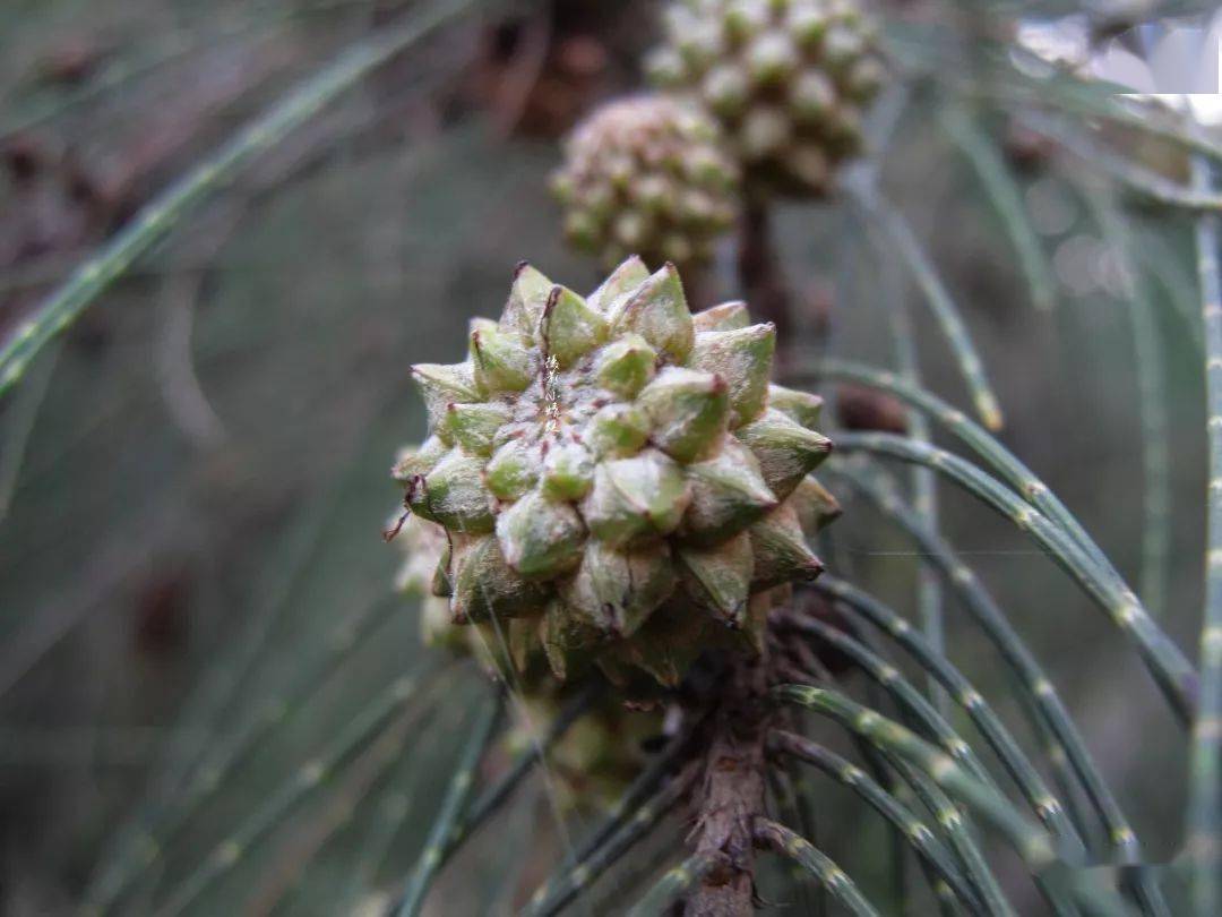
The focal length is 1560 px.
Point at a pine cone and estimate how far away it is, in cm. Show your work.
Pixel: (619, 474)
Edge pixels: (413, 371), (816, 574)
Span in the image = sqrt((816 - 413)**2 + (574 - 371)**2) = 451 px
Real span ~ 1.7 cm
Depth = focal length * real span / span in the image = 1560 * 1.7 / 451 = 5.9 cm
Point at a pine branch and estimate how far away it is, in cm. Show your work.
Pixel: (1020, 662)
Edge pixels: (843, 469), (1141, 860)
Span in the image = sqrt((1141 - 843)**2 + (860 - 469)**2) = 492 px
Real span ~ 1.9 cm
Depth = focal length * real span / span in the image = 1560 * 1.9 / 492 = 6.0 cm
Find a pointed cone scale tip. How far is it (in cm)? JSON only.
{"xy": [620, 586], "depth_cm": 5.7}
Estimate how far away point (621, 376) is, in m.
0.059
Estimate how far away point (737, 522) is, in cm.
5.8
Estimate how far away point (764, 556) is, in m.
0.059
